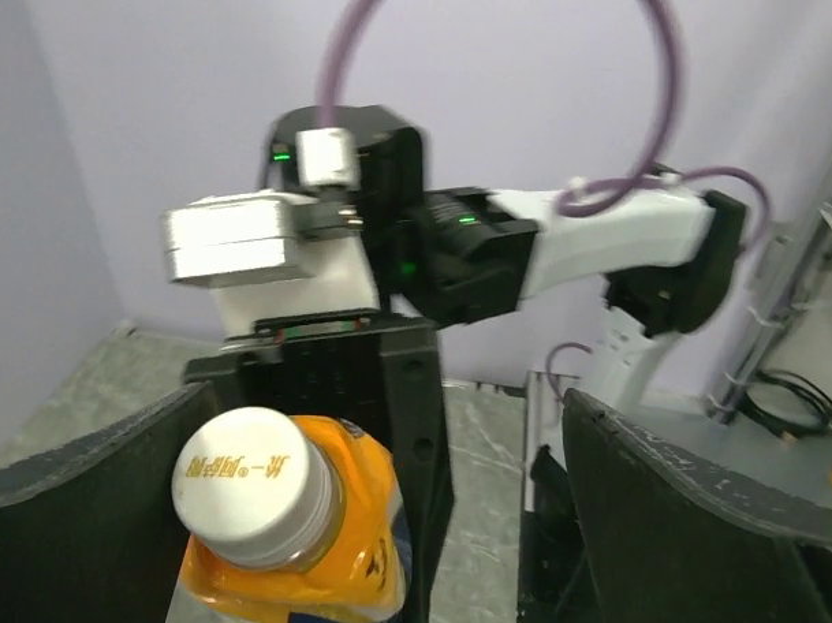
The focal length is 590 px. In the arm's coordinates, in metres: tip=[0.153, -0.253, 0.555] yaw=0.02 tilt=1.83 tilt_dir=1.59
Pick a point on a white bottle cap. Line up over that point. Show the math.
White bottle cap: pixel (256, 504)
Going straight down, the gripper lands at: (390, 467)
Offset right in the image ≈ -0.027 m
Offset up in the image ≈ -0.034 m
Image right, in the arm's axes = (cos(yaw), sin(yaw)) = (cos(0.02), sin(0.02)) = (1.000, 0.020)
Image up, in the arm's axes = (-sin(yaw), cos(yaw)) = (-0.020, 1.000)
Move = offset right * image right + offset up * image up = -0.027 * (1.000, 0.020) + (-0.034) * (-0.020, 1.000) = (-0.026, -0.035) m
Goal = tip + move = (0.153, -0.253) + (-0.026, -0.035) = (0.127, -0.288) m
Distance to move = sqrt((-0.026)^2 + (-0.035)^2) = 0.044 m
Lined up before the move (within 0.02 m)? 0.044 >= 0.02, so no
